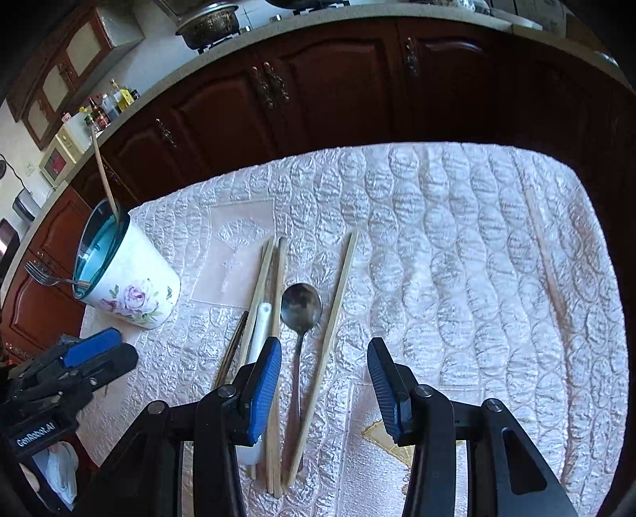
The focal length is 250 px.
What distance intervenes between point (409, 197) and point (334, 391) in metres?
0.191

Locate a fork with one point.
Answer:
[44,276]

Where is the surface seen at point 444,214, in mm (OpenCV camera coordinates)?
(121, -67, 212)

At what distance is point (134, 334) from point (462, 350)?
380 mm

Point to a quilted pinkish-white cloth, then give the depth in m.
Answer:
(457,255), 0.200 m

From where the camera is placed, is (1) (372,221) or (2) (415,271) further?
(1) (372,221)

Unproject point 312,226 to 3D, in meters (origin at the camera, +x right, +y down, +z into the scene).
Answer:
(-0.009, -0.060, 0.256)

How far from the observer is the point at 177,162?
2.454 feet

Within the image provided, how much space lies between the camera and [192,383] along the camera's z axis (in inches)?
8.13

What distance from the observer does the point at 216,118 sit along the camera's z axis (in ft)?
2.034

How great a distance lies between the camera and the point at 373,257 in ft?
0.740

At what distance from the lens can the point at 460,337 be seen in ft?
0.545

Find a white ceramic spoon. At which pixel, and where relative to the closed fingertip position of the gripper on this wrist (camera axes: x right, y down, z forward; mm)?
[260, 330], offset (-53, 5, 78)

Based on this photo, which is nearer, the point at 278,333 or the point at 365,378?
the point at 365,378

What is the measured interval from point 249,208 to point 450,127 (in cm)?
74.3

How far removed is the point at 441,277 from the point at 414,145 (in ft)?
0.485

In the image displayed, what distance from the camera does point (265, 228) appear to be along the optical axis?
276 millimetres

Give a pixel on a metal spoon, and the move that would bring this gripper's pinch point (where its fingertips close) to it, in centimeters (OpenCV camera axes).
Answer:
(301, 306), offset (-1.7, -1.7, 7.7)

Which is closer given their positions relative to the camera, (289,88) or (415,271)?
(415,271)

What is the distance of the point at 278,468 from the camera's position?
14.6 cm

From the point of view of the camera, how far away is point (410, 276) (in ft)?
0.677
